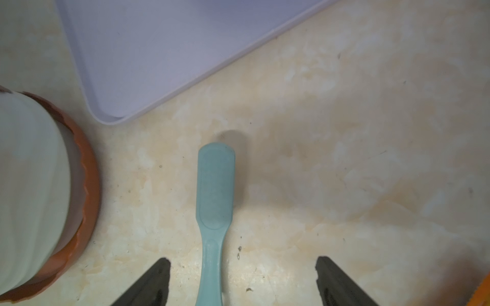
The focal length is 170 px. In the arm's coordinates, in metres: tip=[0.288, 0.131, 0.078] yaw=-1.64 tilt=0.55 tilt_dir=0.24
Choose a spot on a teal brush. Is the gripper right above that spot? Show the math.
Teal brush: pixel (214, 190)
Going straight down, the gripper lands at: (256, 221)
Error right in the image ≈ -0.035 m
Error up in the image ≈ 0.028 m
Image right, in the arm's axes = (cos(yaw), sin(yaw)) = (cos(-1.64), sin(-1.64)) = (-0.069, -0.998)
Image up, in the arm's axes = (-sin(yaw), cos(yaw)) = (0.998, -0.069)
Move = error right * image right + error up * image up = -0.035 * (-0.069, -0.998) + 0.028 * (0.998, -0.069) = (0.030, 0.033) m
Goal = tip + move = (0.288, 0.131) + (0.030, 0.033) = (0.318, 0.164) m
Length of the move = sqrt(0.030^2 + 0.033^2) = 0.045 m
Lined up (within 0.02 m)? 0.045 >= 0.02, so no
